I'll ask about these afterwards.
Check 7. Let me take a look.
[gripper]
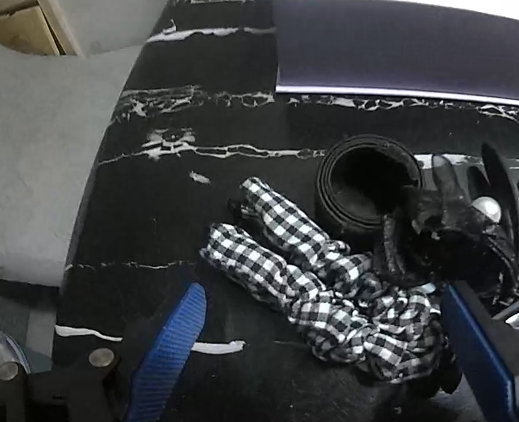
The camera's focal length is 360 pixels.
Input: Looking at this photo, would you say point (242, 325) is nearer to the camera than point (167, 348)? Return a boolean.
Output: False
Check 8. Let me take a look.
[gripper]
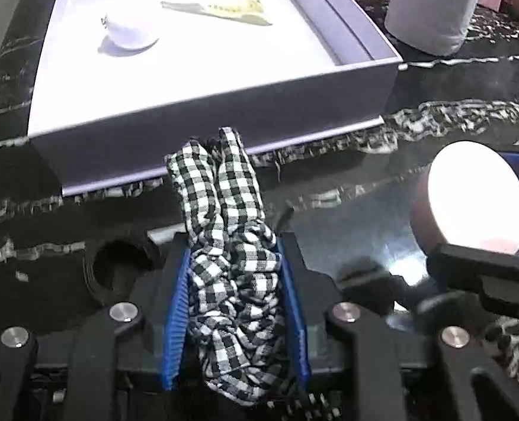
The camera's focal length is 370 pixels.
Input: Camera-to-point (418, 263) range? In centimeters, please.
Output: 20.0
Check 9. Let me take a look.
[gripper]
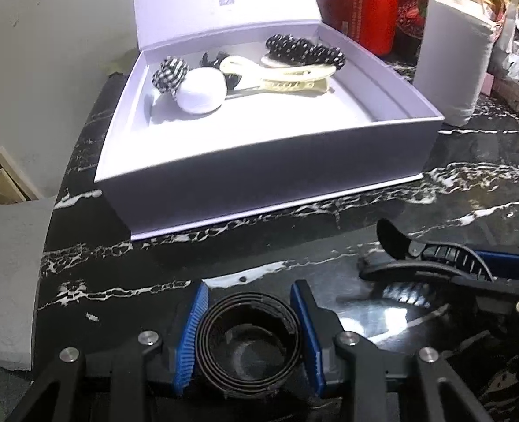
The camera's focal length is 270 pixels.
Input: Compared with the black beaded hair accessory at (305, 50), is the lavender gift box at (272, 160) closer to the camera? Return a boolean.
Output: True
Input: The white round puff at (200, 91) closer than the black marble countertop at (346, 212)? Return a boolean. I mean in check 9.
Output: False
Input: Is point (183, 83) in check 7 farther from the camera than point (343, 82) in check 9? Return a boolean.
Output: False
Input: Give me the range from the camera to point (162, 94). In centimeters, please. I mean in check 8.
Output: 24.8
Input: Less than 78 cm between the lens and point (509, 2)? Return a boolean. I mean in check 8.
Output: True
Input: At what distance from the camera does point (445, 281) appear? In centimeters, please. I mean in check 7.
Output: 10.9
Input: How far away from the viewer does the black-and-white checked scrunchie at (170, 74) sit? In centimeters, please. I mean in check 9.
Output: 20.4
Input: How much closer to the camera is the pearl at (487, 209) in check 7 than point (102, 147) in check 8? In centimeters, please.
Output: 8.3
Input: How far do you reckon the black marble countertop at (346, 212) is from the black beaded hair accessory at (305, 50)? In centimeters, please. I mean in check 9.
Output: 17.2
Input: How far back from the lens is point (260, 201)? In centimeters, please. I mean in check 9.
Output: 17.2
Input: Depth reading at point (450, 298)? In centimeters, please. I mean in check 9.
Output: 11.2
